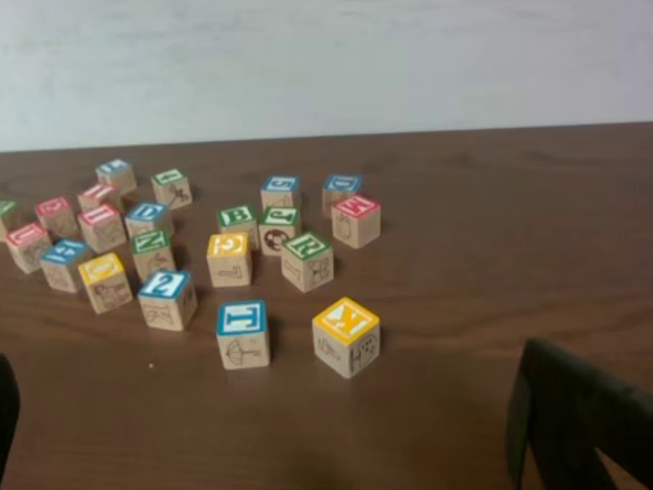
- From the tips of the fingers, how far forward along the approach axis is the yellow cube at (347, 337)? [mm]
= 159
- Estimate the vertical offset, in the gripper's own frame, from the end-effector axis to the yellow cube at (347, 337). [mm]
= 112 down
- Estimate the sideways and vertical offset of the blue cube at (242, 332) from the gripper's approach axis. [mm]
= 9 to the left, 118 down
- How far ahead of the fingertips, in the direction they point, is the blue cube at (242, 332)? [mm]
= 170
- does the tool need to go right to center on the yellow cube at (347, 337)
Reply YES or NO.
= YES.
